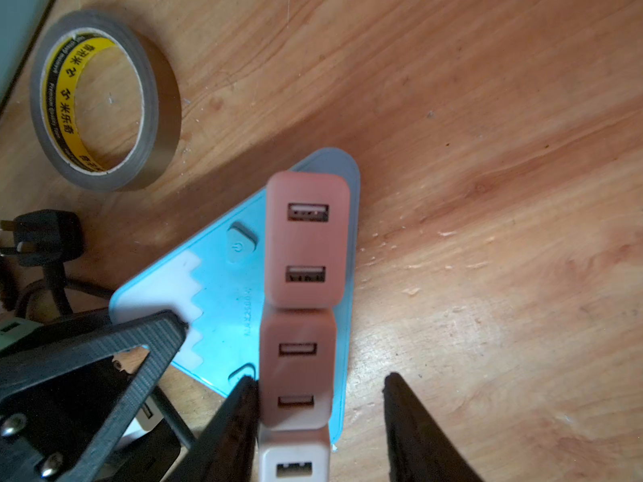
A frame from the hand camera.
fingertip-to-tape roll at <105, 105> displacement - left 15 centimetres, up 8 centimetres, forward 14 centimetres
lateral and vertical fingertip move to the white plug at <294, 454> - left 1 centimetre, down 1 centimetre
